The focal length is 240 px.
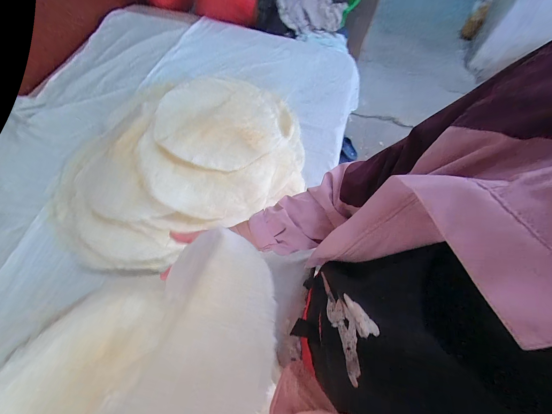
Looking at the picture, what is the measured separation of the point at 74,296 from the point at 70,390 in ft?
0.669

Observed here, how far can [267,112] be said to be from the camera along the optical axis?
791mm

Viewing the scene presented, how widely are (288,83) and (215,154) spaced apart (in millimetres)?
508

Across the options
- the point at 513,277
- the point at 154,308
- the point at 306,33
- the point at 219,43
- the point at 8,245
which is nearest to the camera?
the point at 513,277

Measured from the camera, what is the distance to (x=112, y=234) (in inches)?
21.41

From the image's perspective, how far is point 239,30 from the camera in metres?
1.057

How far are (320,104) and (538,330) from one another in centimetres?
93.5

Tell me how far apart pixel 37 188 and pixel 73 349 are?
0.455 meters

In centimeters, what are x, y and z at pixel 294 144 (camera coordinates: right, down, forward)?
(5.9, -20.4, 77.1)

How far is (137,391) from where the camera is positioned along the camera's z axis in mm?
437

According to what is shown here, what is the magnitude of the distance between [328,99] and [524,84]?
0.874 m

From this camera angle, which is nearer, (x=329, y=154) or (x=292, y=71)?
(x=329, y=154)

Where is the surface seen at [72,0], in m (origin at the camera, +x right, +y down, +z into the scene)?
(-0.916, -0.932, 1.070)

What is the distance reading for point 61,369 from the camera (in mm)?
431

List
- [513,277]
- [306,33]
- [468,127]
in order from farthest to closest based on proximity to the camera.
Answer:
[306,33] → [468,127] → [513,277]

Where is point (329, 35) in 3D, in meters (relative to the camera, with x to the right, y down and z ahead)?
(0.326, -1.054, 1.459)

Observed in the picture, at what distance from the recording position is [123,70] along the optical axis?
845 millimetres

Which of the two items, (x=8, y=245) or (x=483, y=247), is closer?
(x=483, y=247)

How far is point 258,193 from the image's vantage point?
62.4cm

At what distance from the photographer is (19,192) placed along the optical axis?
2.062ft

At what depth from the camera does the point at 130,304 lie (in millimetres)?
491

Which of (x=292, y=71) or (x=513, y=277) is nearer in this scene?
(x=513, y=277)

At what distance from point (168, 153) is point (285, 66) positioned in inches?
27.70
